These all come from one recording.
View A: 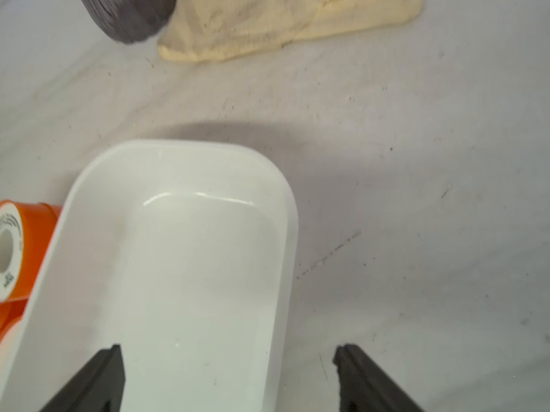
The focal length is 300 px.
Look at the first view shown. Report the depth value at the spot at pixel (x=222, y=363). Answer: Close to 20.6 cm.
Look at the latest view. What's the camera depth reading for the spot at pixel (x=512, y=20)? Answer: I'd say 25.5 cm.
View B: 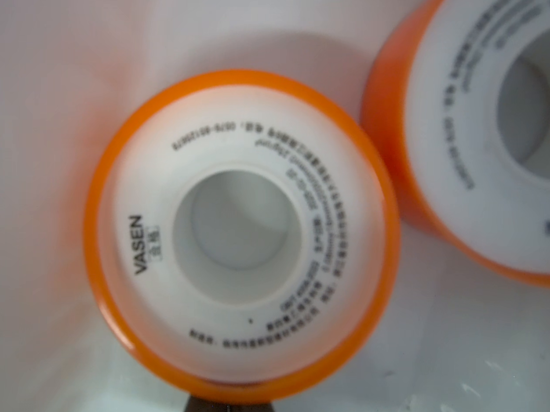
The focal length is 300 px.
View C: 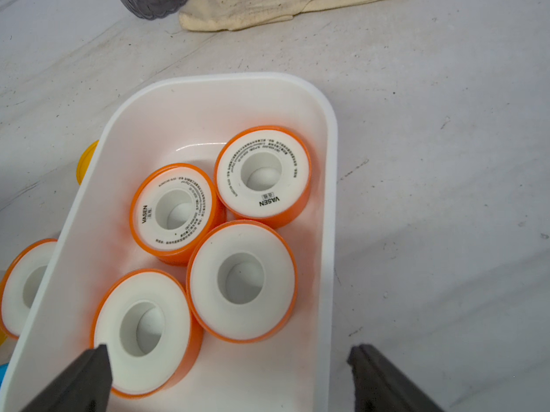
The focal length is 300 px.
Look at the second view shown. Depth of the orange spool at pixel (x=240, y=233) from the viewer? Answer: Roughly 9.2 cm from the viewpoint.
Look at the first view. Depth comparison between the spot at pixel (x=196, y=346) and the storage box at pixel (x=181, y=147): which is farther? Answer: The spot at pixel (x=196, y=346).
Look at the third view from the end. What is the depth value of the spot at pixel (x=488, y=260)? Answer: Roughly 21.0 cm.
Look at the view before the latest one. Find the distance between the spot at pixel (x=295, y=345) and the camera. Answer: The camera is 7.4 cm from the spot at pixel (x=295, y=345).
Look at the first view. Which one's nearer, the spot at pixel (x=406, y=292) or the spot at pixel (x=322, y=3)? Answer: The closer one is the spot at pixel (x=406, y=292).
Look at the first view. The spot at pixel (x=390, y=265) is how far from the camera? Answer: Looks like 21.5 cm.
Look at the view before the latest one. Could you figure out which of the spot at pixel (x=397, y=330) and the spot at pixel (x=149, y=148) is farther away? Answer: The spot at pixel (x=397, y=330), by depth.
